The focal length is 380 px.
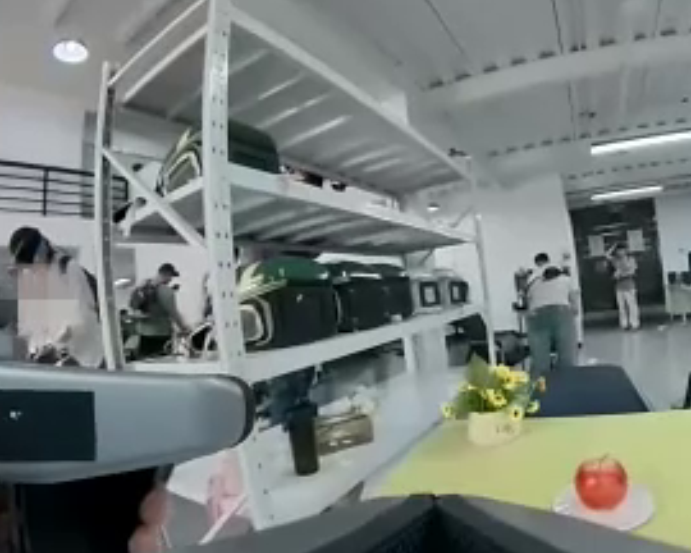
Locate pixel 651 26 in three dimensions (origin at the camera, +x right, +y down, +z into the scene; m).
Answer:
(2.146, -1.954, 2.068)

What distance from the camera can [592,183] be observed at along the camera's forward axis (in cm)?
532.8

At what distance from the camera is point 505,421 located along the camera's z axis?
769 mm

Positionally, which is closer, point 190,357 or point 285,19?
point 190,357

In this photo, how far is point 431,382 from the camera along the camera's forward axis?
216.8cm

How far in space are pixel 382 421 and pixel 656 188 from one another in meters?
5.959

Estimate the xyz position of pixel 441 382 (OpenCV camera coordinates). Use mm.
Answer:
(545, 617, 2137)

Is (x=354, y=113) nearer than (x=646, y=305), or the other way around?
(x=354, y=113)

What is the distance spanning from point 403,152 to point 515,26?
152.7 cm

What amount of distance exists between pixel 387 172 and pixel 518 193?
4.346 m

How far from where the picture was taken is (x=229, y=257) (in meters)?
0.831

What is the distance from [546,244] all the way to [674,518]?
231.17 inches

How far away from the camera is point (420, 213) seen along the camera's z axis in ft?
9.262

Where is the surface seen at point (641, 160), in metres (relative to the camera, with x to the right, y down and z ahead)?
(4.409, -1.912, 4.757)

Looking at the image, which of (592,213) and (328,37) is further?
(592,213)

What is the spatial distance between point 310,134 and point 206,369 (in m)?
1.172

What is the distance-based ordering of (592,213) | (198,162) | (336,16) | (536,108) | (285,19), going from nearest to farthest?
(198,162) → (285,19) → (336,16) → (536,108) → (592,213)

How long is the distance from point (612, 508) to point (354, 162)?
6.439 feet

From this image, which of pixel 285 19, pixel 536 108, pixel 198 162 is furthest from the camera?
pixel 536 108

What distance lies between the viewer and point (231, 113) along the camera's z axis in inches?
56.74

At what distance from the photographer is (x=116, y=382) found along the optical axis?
9.7 cm

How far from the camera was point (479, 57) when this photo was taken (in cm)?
279.1

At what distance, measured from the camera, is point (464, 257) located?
6.232m
